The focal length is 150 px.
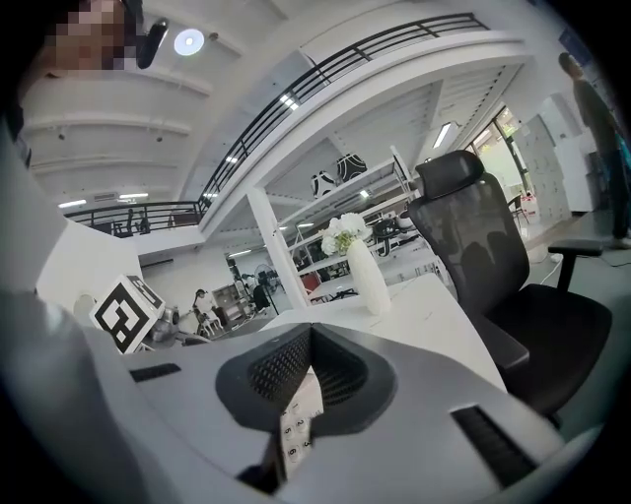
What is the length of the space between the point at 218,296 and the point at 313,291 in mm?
3713

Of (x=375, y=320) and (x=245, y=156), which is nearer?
(x=375, y=320)

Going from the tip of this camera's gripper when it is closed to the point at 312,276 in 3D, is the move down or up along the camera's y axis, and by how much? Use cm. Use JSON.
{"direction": "down", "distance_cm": 44.8}

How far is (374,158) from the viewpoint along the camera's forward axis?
10.298ft

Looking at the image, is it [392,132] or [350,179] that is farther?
[392,132]

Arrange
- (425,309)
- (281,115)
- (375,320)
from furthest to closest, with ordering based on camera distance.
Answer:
(281,115) → (375,320) → (425,309)

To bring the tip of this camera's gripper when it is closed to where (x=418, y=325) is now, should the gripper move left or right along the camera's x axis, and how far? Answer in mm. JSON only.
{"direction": "right", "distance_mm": 213}

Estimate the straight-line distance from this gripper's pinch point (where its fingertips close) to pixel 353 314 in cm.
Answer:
36.5

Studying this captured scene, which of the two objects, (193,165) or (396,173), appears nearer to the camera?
(396,173)

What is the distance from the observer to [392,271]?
1.707 meters

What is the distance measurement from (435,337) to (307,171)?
10.920 feet

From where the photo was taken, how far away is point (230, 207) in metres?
2.639

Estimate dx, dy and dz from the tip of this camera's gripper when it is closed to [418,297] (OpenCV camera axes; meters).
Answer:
(0.276, 0.069, 0.222)

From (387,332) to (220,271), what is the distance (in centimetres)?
556.9

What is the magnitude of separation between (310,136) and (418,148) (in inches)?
135.34

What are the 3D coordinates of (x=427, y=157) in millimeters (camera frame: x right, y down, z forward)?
(3505, -2868, 3503)

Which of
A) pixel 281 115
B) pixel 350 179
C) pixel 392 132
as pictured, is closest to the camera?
pixel 350 179

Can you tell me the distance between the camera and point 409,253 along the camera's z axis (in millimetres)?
2031

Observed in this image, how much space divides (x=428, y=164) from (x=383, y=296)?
0.577 metres

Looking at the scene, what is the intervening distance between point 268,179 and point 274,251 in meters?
1.181

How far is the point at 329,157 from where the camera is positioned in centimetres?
270.6

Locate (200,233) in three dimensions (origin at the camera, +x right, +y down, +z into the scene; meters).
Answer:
(-3.106, -0.459, 3.501)

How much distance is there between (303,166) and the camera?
271.3 cm

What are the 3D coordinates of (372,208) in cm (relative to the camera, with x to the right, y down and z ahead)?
(65.4, -47.7, 158.0)

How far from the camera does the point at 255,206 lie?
2.305m

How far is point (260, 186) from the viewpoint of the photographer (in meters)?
2.342

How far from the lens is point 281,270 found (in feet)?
7.592
